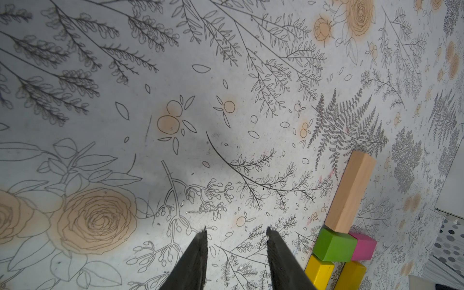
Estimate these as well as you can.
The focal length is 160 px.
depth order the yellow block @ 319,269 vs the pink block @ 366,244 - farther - The pink block
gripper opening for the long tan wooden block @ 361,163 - 3cm
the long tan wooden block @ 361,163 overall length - 9cm
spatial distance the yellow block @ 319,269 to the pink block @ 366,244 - 9cm
